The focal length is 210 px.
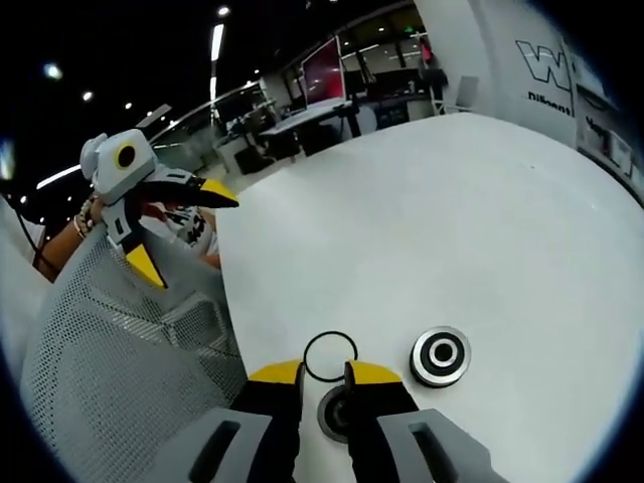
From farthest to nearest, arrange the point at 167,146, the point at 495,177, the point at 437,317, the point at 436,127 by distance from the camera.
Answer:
1. the point at 167,146
2. the point at 436,127
3. the point at 495,177
4. the point at 437,317

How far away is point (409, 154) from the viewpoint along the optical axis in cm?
38.9

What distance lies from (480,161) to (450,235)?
0.845 ft

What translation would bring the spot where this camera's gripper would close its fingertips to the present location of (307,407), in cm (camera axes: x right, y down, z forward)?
(-1.7, 4.9, 0.2)

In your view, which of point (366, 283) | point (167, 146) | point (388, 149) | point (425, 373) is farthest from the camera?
point (167, 146)

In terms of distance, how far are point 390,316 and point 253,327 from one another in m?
0.129

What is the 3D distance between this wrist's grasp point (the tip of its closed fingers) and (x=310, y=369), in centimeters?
3.9

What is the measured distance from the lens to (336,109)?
1.671 feet

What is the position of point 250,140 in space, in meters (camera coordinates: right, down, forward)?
(-1.337, -2.069, 3.250)

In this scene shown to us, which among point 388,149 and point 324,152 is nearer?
point 388,149

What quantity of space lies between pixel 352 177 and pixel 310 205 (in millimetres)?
101

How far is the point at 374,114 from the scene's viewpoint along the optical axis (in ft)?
5.439

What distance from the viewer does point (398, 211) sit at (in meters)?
0.257

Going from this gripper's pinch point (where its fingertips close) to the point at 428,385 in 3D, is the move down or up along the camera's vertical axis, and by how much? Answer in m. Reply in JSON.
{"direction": "down", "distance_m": 0.028}

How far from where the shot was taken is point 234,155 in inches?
126.54

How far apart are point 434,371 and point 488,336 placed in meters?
0.061

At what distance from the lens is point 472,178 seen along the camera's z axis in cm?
26.9

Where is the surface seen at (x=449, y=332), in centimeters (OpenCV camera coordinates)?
(8.4, 5.2, 11.9)

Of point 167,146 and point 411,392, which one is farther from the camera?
point 167,146

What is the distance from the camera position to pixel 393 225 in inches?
9.46

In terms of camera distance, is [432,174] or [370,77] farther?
[370,77]

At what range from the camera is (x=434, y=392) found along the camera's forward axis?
0.109 metres

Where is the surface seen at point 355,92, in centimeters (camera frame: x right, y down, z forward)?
(37.1, -195.6, 197.4)

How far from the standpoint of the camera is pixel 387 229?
23.8 centimetres

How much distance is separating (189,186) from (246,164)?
3740mm

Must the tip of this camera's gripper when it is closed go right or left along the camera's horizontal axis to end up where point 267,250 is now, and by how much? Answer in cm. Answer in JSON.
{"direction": "left", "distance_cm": 8.1}

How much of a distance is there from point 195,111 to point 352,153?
193.79 inches
